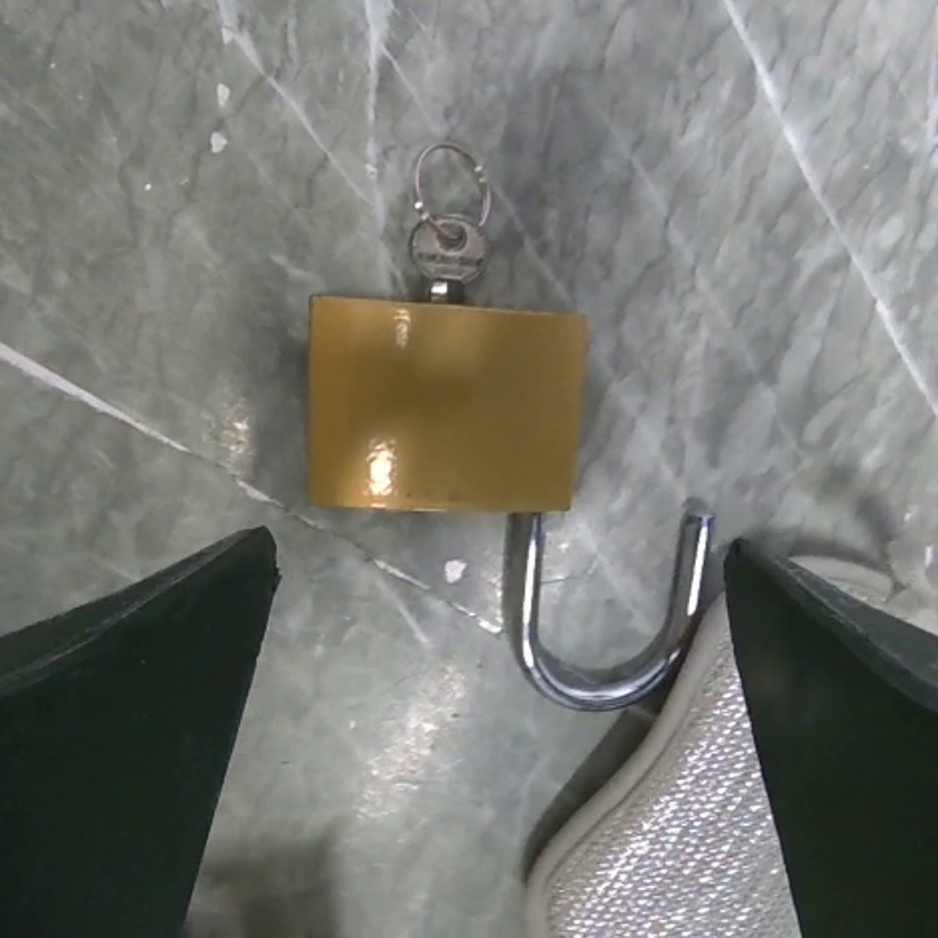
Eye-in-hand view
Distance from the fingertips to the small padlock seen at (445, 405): 5.3 cm.
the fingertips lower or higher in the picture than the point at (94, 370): Lower.
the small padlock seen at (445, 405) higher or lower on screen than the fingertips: Higher.
